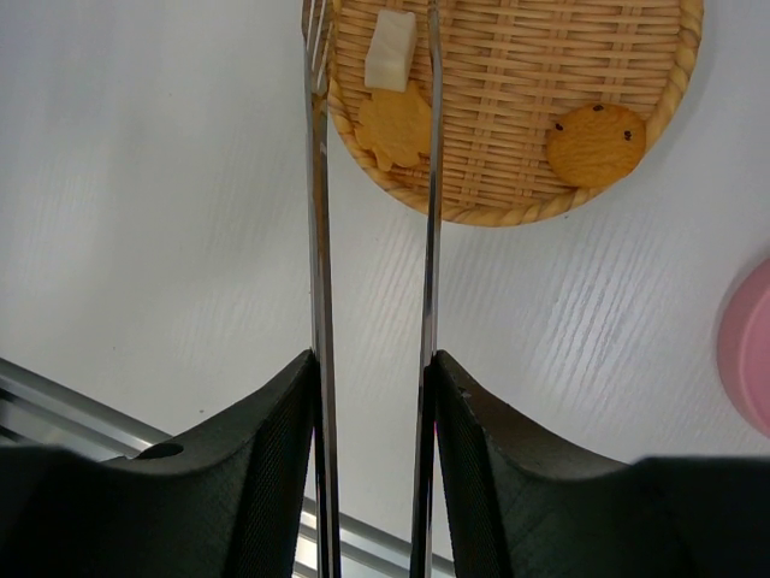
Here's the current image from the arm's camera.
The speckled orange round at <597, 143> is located 15.3 cm from the end effector's fingertips.
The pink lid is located 19.6 cm from the end effector's fingertips.
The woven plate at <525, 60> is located 17.8 cm from the end effector's fingertips.
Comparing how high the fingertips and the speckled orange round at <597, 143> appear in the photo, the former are lower.
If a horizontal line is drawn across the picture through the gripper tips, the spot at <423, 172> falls above it.
